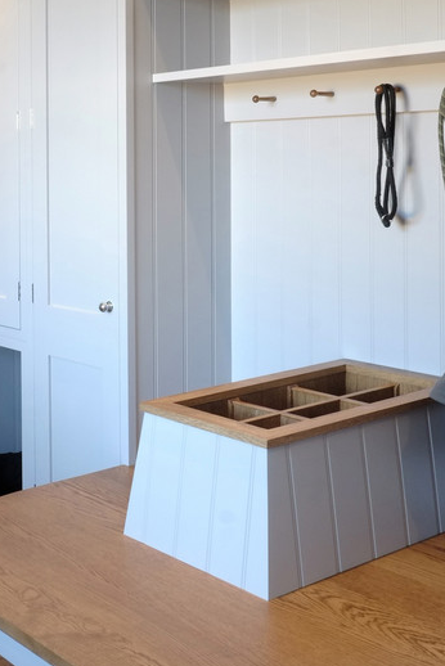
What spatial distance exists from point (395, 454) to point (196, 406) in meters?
0.43

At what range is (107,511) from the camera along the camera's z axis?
2.38 m

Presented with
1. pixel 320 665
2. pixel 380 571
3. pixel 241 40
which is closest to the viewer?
pixel 320 665

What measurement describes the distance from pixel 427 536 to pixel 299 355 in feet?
2.59

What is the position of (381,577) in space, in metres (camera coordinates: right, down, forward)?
(0.30, 0.47, 2.02)

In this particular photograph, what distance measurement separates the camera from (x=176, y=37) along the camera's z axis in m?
2.91

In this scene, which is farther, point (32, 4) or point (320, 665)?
point (32, 4)

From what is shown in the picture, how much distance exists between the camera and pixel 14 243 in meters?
3.31

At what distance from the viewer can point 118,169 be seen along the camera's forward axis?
2.87 m

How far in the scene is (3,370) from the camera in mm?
4220

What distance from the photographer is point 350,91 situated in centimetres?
266

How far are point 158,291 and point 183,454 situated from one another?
926 millimetres

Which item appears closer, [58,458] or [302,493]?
[302,493]

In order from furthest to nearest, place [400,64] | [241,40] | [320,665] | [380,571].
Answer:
[241,40] → [400,64] → [380,571] → [320,665]

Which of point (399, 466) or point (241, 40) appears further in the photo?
point (241, 40)

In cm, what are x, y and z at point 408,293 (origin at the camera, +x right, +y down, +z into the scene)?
(45, -9, 259)

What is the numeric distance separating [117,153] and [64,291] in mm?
470

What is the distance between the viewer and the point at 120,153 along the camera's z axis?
286 cm

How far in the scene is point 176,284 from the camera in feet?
9.74

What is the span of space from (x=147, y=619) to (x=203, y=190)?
4.81ft

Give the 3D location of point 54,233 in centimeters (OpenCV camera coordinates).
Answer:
(-50, -30, 313)

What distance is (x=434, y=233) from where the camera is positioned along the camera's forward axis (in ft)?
8.27

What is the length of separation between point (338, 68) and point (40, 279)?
112cm
